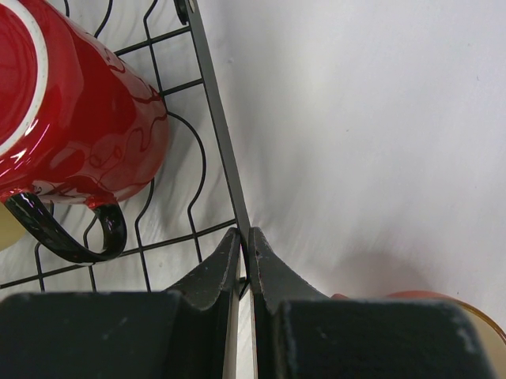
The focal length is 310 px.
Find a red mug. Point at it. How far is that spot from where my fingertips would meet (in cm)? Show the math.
Where the fingertips would meet: pixel (245, 234), depth ~ 14.9 cm
Red mug: pixel (84, 124), depth ~ 11.8 cm
Forward = object depth - fingertip depth = 11.8 - 14.9 = -3.1 cm
Right of the fingertips ~ -6.1 cm
Down from the fingertips ~ -4.6 cm
Straight-line distance = sqrt(forward**2 + right**2 + down**2) = sqrt((-3.1)**2 + (-6.1)**2 + (-4.6)**2) = 8.2 cm
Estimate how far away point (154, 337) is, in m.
0.03
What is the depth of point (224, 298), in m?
0.07
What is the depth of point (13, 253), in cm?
22.6
